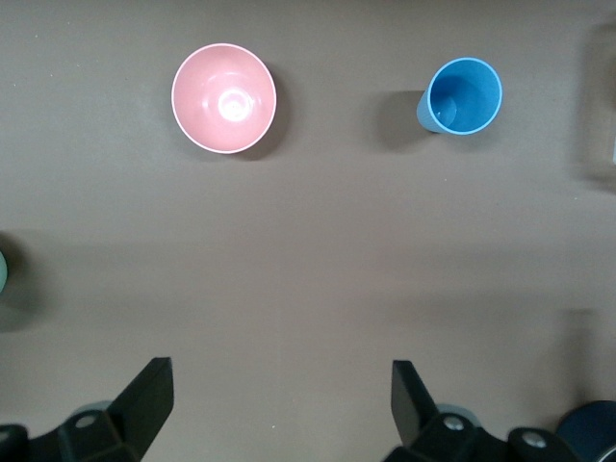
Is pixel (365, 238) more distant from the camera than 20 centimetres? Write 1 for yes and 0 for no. 1
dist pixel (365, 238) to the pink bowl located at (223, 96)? 28.3 centimetres
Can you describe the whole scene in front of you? I'm looking at a grey surface with a round pink bowl at the upper left and a bright blue cup at the upper right. My dark gripper fingers show along the bottom, and a dark blue object is partly visible in the lower right corner. Bits of other objects peek in at the left and right edges, and soft shadows fall across the surface.
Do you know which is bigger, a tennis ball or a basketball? A basketball
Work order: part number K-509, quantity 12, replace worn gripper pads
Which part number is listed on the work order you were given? K-509
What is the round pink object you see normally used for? It's a bowl, normally used for holding or serving food.
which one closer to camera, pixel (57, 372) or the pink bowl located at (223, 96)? the pink bowl located at (223, 96)
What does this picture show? A pink bowl and a blue cup sit on a plain grey surface, with black gripper parts at the bottom edge and a few other objects partly cut off at the sides.
